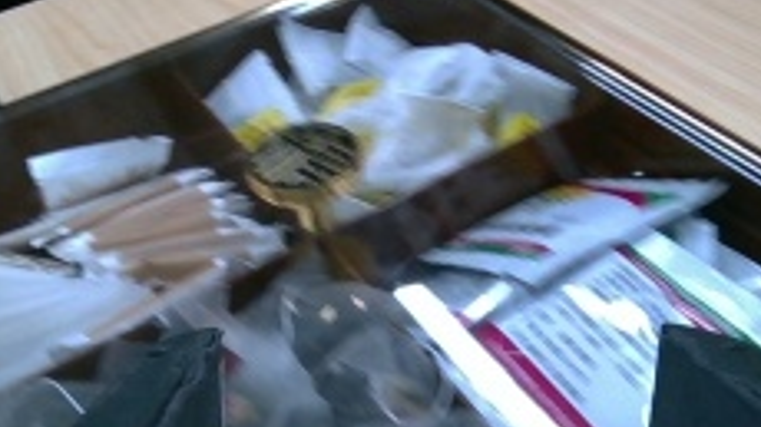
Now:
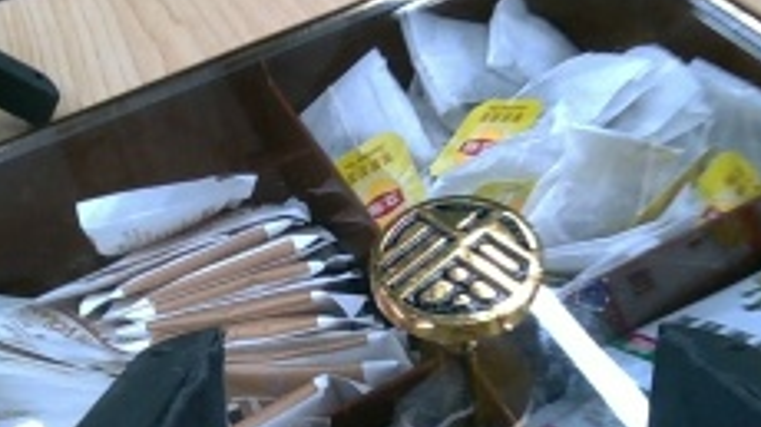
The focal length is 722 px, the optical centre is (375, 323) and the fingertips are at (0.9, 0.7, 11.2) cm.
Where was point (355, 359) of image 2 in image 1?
[244, 246]
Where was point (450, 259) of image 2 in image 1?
[304, 161]
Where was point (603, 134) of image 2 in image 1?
[424, 97]
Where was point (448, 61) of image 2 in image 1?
[316, 57]
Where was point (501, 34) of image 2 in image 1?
[355, 37]
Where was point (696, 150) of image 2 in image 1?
[493, 109]
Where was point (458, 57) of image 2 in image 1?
[323, 55]
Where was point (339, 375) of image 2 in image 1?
[232, 257]
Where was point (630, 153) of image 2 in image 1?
[444, 111]
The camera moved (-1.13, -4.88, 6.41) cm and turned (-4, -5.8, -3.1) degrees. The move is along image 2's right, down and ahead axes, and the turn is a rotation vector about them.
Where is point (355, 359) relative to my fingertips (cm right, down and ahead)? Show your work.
Match in image 1: (244, 246)
Lens distortion: small
Corrected for the turn = (244, 246) rotated by (4, 5.8, 3.1) degrees = (323, 191)
Disparity in y = 191 - 359 = -168 px
Pixels from centre = 191 - 323 = -132 px
Depth = (focal length × move down - pixels from centre × move ahead) / disparity = (722 × (-4.88) - (-132) × 6.41) / (-168) = (-3523.36 - (-846.12)) / (-168) = -2677.24 / (-168) = 15.9 cm
Right of the camera = (x - centre x) × depth / focal length = (355 - 375) × 15.9 / 722 = -0.4 cm
Down from the camera = (y - centre y) × depth / focal length = (359 - 323) × 15.9 / 722 = 0.8 cm
Offset = (right, down, depth) - fingertips = (-0.4, 0.8, 15.9) - (0.9, 0.7, 11.2) = (-1.3, 0.1, 4.7) cm
Would the fingertips close on that exact spot? no
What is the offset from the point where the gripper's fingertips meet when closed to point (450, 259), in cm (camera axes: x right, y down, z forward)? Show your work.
Match in image 1: (304, 161)
Lens distortion: small
Corrected for the turn = (304, 161) rotated by (4, 5.8, 3.1) degrees = (387, 106)
Disparity in y = 106 - 259 = -153 px
Pixels from centre = 106 - 323 = -217 px
Depth = (focal length × move down - pixels from centre × move ahead) / disparity = (722 × (-4.88) - (-217) × 6.41) / (-153) = (-3523.36 - (-1390.97)) / (-153) = -2132.39 / (-153) = 13.9 cm
Right of the camera = (x - centre x) × depth / focal length = (450 - 375) × 13.9 / 722 = 1.4 cm
Down from the camera = (y - centre y) × depth / focal length = (259 - 323) × 13.9 / 722 = -1.2 cm
Offset = (right, down, depth) - fingertips = (1.4, -1.2, 13.9) - (0.9, 0.7, 11.2) = (0.5, -1.9, 2.7) cm
Would the fingertips close on that exact spot? no
